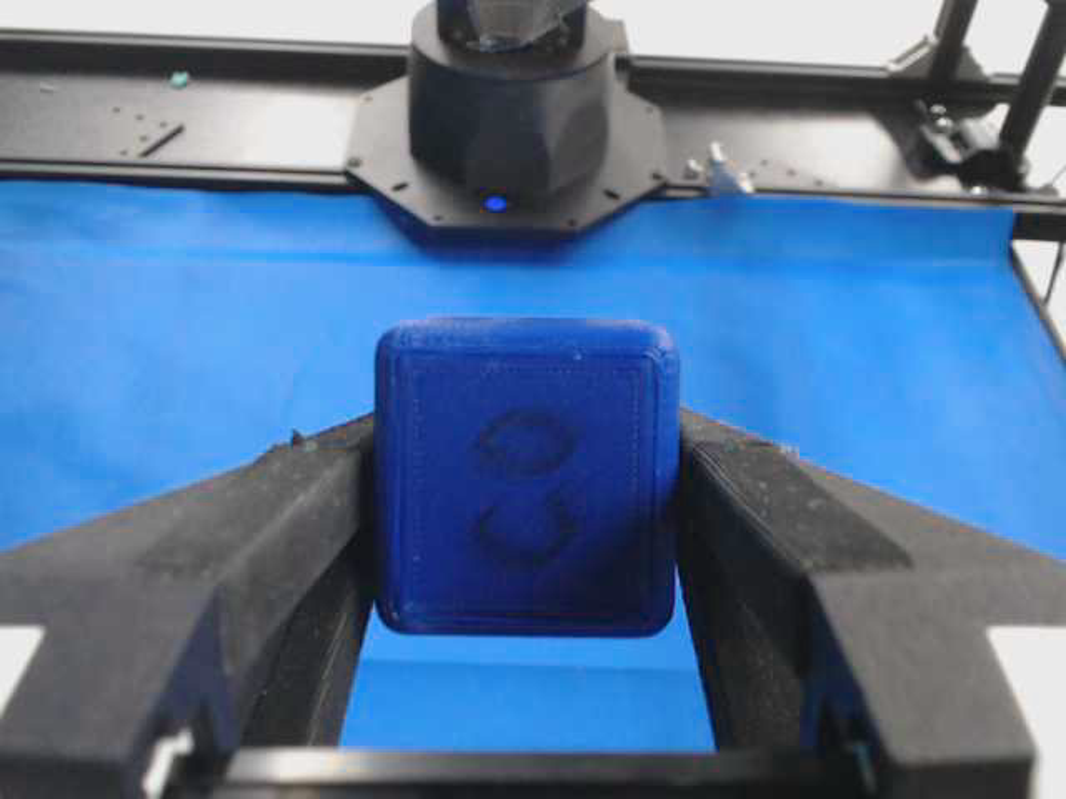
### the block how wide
0.039 meters

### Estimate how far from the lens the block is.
0.136 meters

